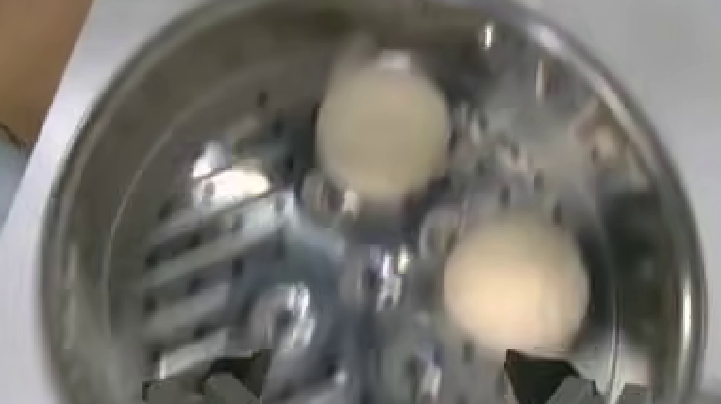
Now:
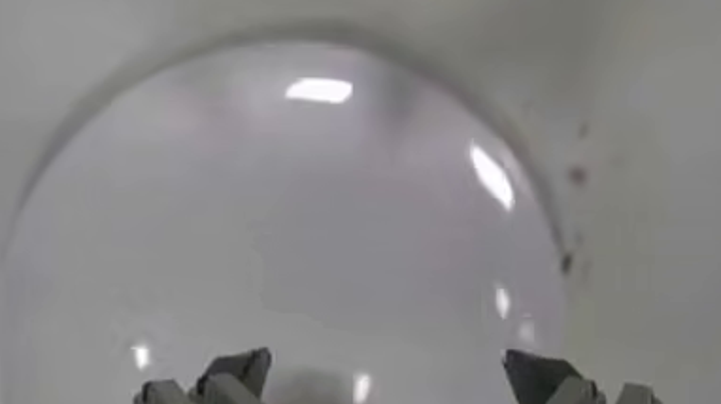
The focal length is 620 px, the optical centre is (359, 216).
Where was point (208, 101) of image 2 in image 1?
out of view
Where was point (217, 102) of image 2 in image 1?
out of view
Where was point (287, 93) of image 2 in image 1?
out of view
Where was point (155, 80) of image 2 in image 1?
out of view
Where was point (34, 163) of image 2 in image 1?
out of view
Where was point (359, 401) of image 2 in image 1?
out of view
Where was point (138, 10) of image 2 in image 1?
out of view
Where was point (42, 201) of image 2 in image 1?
out of view
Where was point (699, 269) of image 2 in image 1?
out of view
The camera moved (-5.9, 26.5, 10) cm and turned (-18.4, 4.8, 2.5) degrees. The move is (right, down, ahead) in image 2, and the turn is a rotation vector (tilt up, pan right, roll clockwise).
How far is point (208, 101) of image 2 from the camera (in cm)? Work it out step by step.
Same point in image 1: out of view, so can't triangulate
Estimated depth ≈ 34.2 cm
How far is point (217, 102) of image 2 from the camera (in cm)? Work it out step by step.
Same point in image 1: out of view, so can't triangulate
Estimated depth ≈ 34.4 cm
